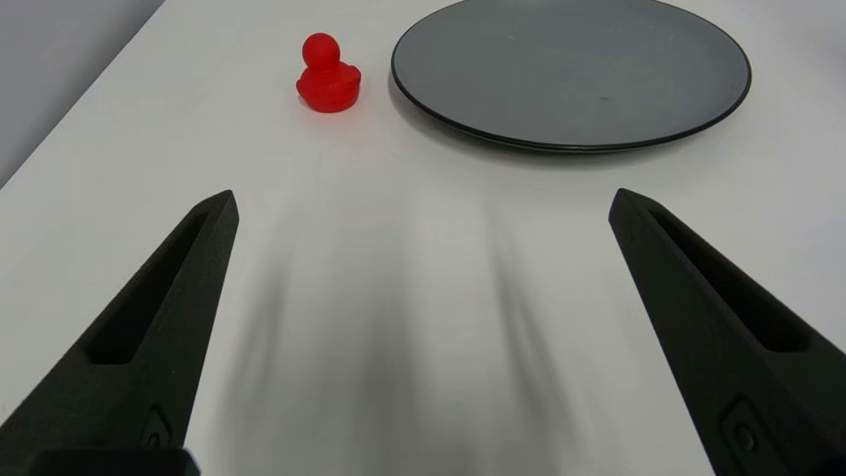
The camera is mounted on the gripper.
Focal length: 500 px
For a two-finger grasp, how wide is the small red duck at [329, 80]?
3.8 centimetres.

